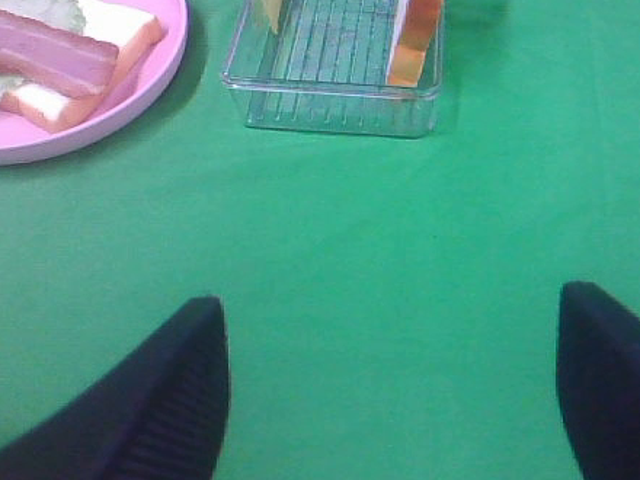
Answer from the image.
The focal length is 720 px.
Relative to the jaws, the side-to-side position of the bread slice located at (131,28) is 0.162 m left.
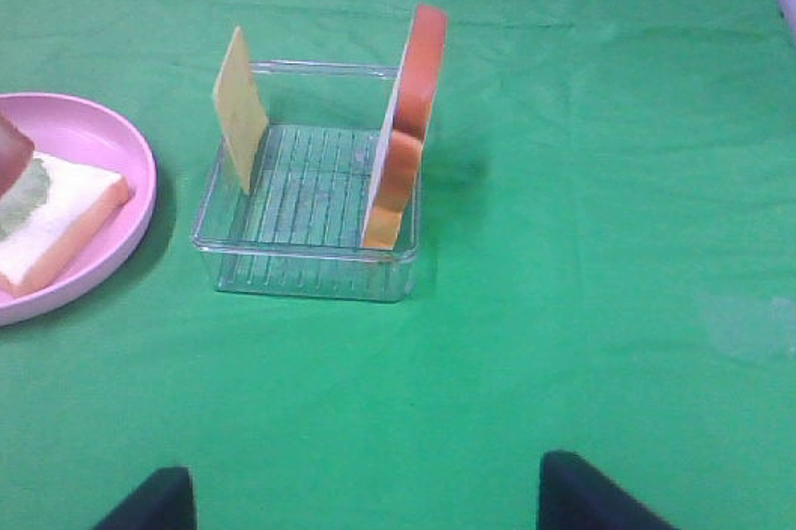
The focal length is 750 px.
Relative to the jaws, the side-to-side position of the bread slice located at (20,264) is 0.193 m left.
